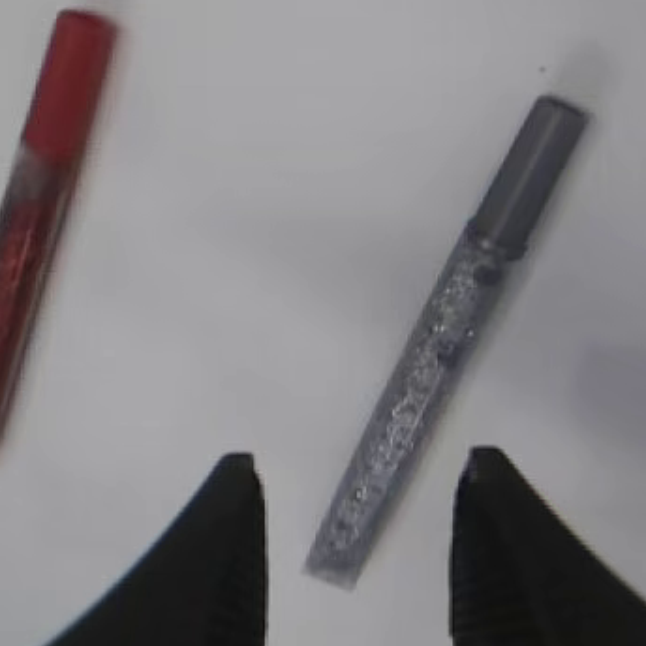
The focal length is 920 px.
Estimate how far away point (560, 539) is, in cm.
9.3
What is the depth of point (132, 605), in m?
0.08
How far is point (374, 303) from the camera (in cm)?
21.7
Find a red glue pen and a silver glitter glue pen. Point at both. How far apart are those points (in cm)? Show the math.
Red glue pen: pixel (29, 237), depth ≈ 22.6 cm
Silver glitter glue pen: pixel (451, 329), depth ≈ 19.9 cm
Offset in the image plane ≈ 10.3 cm
Depth offset = 22.6 − 19.9 = 2.7 cm
Total distance = √(offset in the image plane² + depth offset²) = √(10.3² + 2.7²) = 10.6 cm
